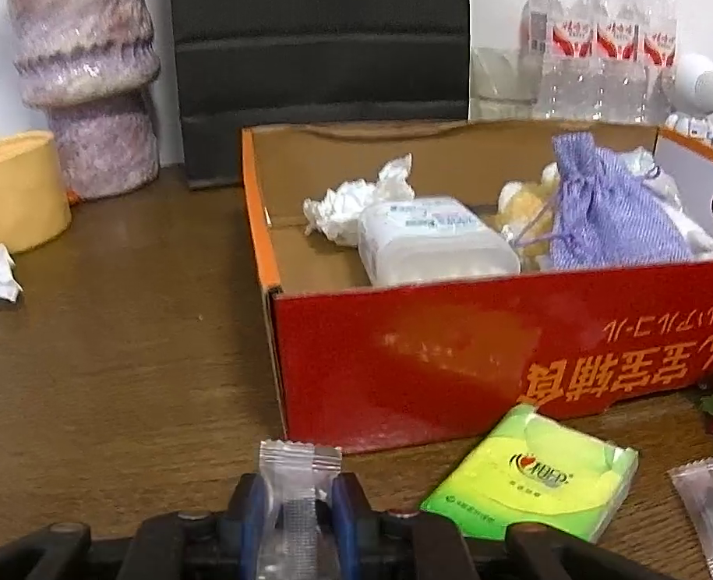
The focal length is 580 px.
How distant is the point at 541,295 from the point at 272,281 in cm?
8.6

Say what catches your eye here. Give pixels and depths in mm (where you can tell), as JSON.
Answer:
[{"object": "vase", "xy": [83, 64], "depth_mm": 418}, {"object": "purple pouch", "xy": [608, 205], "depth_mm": 275}, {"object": "yellow mug", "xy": [1, 200], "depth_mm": 366}, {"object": "clear candy wrapper", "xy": [298, 524]}, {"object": "green tissue pack", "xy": [533, 486], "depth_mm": 166}, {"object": "white plastic case", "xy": [434, 242], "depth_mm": 270}]

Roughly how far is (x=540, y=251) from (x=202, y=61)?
0.322 meters

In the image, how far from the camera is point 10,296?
11.87 inches

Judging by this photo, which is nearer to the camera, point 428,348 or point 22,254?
point 428,348

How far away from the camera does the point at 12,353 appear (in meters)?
0.271

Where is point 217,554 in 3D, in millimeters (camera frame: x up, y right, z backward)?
(-45, -23, -90)

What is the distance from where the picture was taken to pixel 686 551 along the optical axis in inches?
6.34

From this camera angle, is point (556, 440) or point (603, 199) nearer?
point (556, 440)

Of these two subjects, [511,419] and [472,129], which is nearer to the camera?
[511,419]

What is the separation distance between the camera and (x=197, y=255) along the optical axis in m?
0.367

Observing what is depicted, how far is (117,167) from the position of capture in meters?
0.481

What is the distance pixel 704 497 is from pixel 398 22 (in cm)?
42.7

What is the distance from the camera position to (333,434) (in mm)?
199

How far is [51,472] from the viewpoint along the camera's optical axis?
19.7cm

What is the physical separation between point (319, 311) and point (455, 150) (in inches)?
10.21

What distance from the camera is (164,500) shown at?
18.8 centimetres

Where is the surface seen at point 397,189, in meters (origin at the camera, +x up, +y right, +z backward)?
(0.057, 0.023, -0.326)
